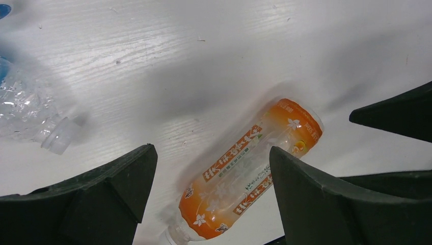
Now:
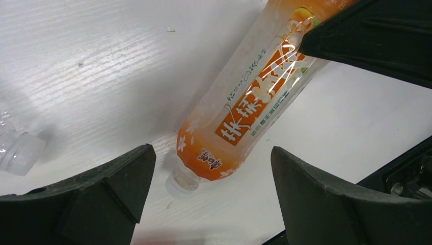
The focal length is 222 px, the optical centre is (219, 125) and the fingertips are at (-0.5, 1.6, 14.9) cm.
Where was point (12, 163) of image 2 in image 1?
[53, 143]
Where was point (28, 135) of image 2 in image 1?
[68, 120]
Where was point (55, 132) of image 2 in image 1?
[88, 120]
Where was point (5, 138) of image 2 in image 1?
[51, 121]
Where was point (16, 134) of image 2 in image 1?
[58, 118]
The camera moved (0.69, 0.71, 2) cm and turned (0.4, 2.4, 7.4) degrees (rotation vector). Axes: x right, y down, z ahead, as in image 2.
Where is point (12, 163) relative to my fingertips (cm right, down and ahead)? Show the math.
In image 1: (53, 143)
Lens distortion: small
Without the rotation = (53, 143) rotated by (-0.4, -2.4, -7.4) degrees = (42, 168)
Disparity in x = 42 - 12 = 30 px
Pixels from centre = 42 - 219 = -177 px
Depth = (focal length * move right - pixels from centre * move ahead) / disparity = (222 * 0.69 - (-177) * 2) / 30 = (153.18 - (-354)) / 30 = 507.18 / 30 = 16.9 cm
Right of the camera ≈ -16.0 cm
Down from the camera ≈ 3.0 cm
From the fingertips = (right, down, depth) - fingertips = (-16.0, 3.0, 16.9) - (-0.5, 1.6, 14.9) = (-15.5, 1.4, 2.0) cm
Is that point where the fingertips would close? no
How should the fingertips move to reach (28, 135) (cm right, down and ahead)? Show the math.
In image 1: (68, 120)
Lens distortion: small
Without the rotation = (68, 120) rotated by (-0.4, -2.4, -7.4) degrees = (55, 142)
Disparity in x = 55 - 28 = 27 px
Pixels from centre = 55 - 219 = -164 px
Depth = (focal length * move right - pixels from centre * move ahead) / disparity = (222 * 0.69 - (-164) * 2) / 27 = (153.18 - (-328)) / 27 = 481.18 / 27 = 17.8 cm
Right of the camera ≈ -15.5 cm
Down from the camera ≈ 0.8 cm
From the fingertips = (right, down, depth) - fingertips = (-15.5, 0.8, 17.8) - (-0.5, 1.6, 14.9) = (-15.0, -0.8, 2.9) cm
Is that point where the fingertips would close? no
